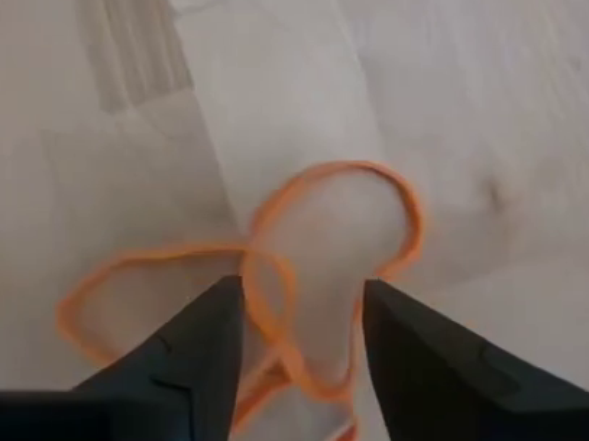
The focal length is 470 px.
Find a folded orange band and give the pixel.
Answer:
[416,223]

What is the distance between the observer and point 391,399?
0.291ft

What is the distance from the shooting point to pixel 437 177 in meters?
0.14

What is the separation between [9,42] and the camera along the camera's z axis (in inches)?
5.11

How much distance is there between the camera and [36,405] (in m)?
0.03

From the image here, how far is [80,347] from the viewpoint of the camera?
0.446 feet

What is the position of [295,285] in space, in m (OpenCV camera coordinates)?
(0.000, 0.019, 0.136)

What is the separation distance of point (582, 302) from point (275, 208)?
9.2 centimetres

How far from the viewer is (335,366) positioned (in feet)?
0.45

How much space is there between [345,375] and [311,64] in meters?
0.09

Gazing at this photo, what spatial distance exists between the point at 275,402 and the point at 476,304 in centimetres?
6.5

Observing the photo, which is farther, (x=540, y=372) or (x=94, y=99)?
(x=94, y=99)

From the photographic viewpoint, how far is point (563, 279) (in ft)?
0.46

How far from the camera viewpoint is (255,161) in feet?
0.44

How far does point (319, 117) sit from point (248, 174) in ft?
0.09

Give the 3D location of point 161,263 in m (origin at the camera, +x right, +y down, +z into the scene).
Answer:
(-0.039, 0.013, 0.135)

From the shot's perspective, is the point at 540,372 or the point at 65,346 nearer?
the point at 540,372
